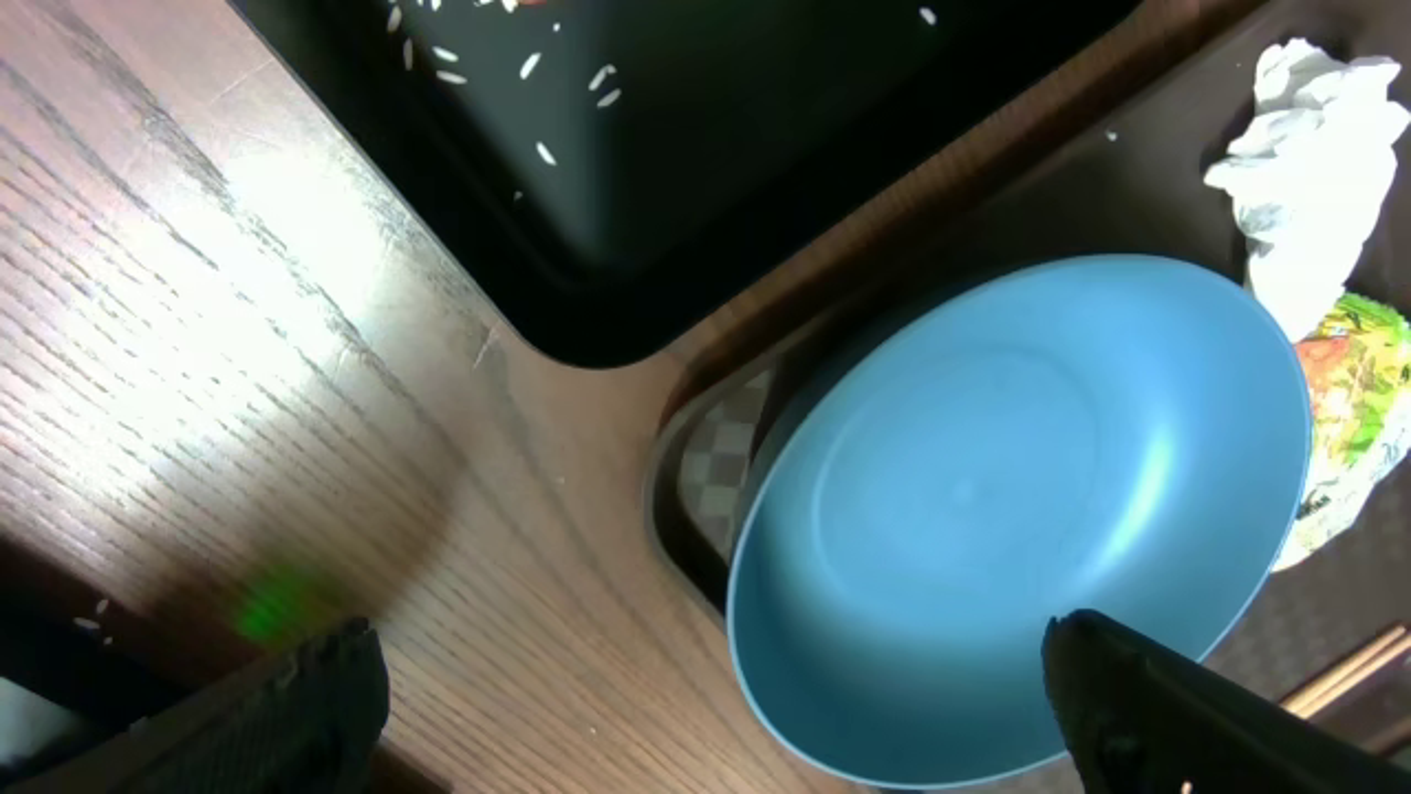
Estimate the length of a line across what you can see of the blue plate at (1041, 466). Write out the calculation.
Real size ≈ 19.7 cm
Edges: (749, 698), (1282, 337)
Size in the image = √((1282 - 749)² + (698 - 337)²) = 644 px
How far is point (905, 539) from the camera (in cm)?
27.1
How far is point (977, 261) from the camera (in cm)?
23.5
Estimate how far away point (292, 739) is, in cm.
7.9
